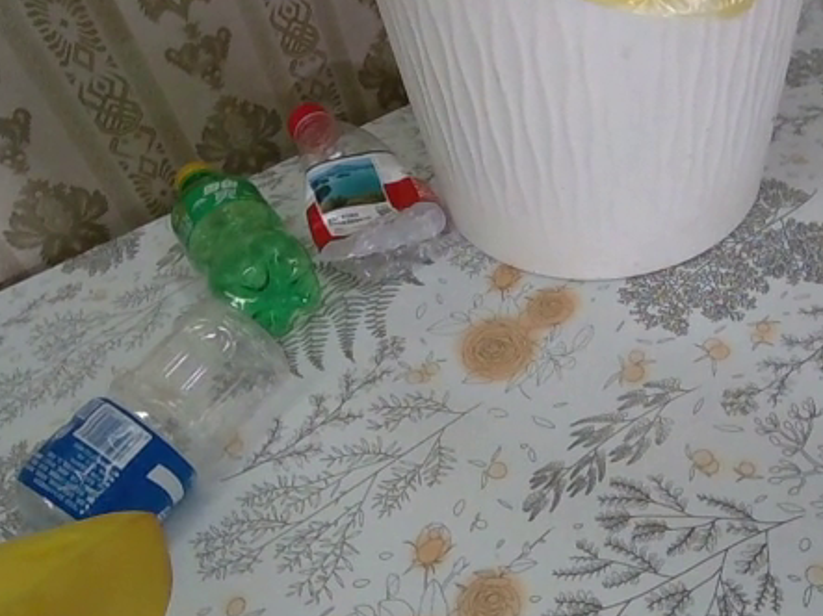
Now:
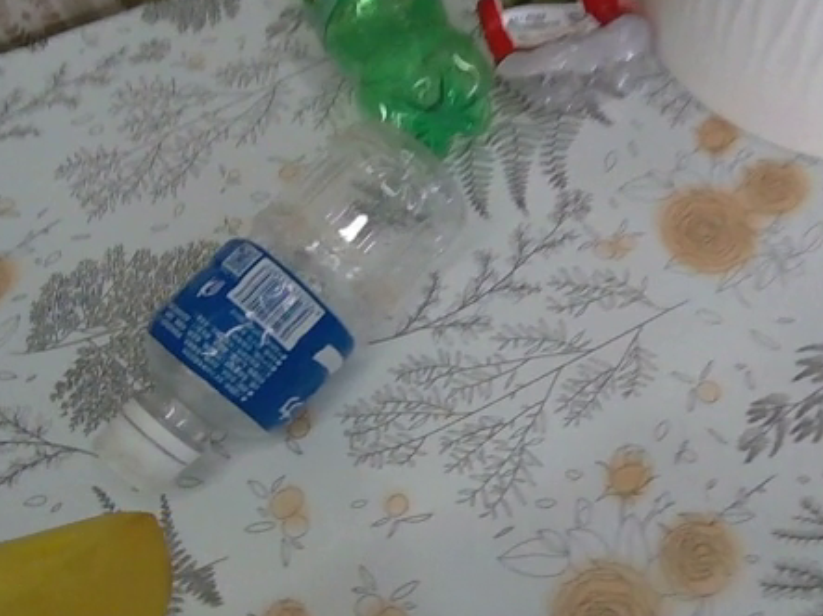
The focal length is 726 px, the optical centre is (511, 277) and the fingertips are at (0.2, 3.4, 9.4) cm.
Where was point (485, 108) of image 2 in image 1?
[313, 285]
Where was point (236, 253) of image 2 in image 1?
[88, 406]
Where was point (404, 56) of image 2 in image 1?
[238, 255]
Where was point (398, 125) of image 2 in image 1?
[242, 308]
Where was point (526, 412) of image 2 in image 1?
[347, 512]
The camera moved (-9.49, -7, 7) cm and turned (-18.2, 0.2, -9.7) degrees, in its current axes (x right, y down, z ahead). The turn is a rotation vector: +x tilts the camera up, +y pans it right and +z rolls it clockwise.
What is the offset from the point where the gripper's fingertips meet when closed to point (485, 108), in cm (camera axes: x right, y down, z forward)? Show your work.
In image 1: (313, 285)
Lens distortion: small
Corrected for the turn = (313, 285) rotated by (18.2, -0.2, 9.7) degrees = (321, 11)
Disparity in x = 321 - 485 = -164 px
Pixels from centre = 321 - 511 = -190 px
Depth = (focal length · move right - pixels from centre · move ahead) / disparity = (726 · (-9.49) - (-190) · 7) / (-164) = (-6889.74 - (-1330)) / (-164) = -5559.74 / (-164) = 33.9 cm
Right of the camera = (x - centre x) · depth / focal length = (485 - 511) · 33.9 / 726 = -1.2 cm
Down from the camera = (y - centre y) · depth / focal length = (108 - 277) · 33.9 / 726 = -7.9 cm
Offset = (right, down, depth) - fingertips = (-1.2, -7.9, 33.9) - (0.2, 3.4, 9.4) = (-1.4, -11.3, 24.5) cm
Is that point where the fingertips would close? no
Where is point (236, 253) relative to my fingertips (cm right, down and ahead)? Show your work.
In image 1: (88, 406)
Lens distortion: small
Corrected for the turn = (88, 406) rotated by (18.2, -0.2, 9.7) degrees = (84, 100)
Disparity in y = 100 - 253 = -153 px
Pixels from centre = 100 - 277 = -177 px
Depth = (focal length · move down - pixels from centre · move ahead) / disparity = (726 · (-7) - (-177) · 7) / (-153) = (-5082 - (-1239)) / (-153) = -3843 / (-153) = 25.1 cm
Right of the camera = (x - centre x) · depth / focal length = (236 - 511) · 25.1 / 726 = -9.5 cm
Down from the camera = (y - centre y) · depth / focal length = (253 - 277) · 25.1 / 726 = -0.8 cm
Offset = (right, down, depth) - fingertips = (-9.5, -0.8, 25.1) - (0.2, 3.4, 9.4) = (-9.7, -4.2, 15.7) cm
Is that point where the fingertips would close? no
